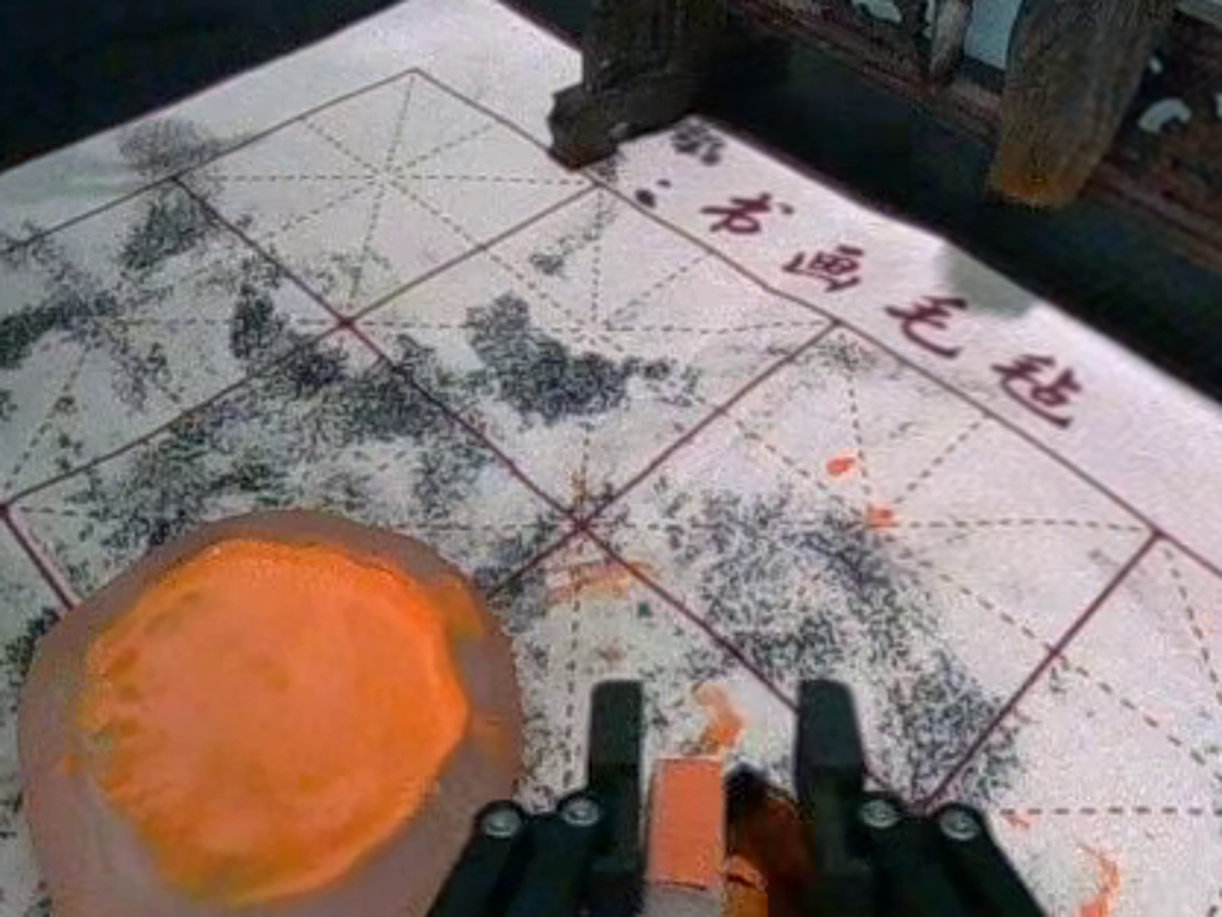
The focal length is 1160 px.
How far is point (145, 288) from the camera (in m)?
0.34
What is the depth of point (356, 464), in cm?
29.1
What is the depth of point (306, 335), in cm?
32.4
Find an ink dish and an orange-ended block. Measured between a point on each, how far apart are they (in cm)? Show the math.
Ink dish: pixel (273, 751), depth ~ 21.7 cm
Orange-ended block: pixel (690, 830), depth ~ 14.1 cm
Gap across the image ~ 7.9 cm
Depth gap = 21.7 - 14.1 = 7.6 cm
Straight-line distance = sqrt(gap across the image**2 + depth gap**2) = sqrt(7.9**2 + 7.6**2) = 11.0 cm
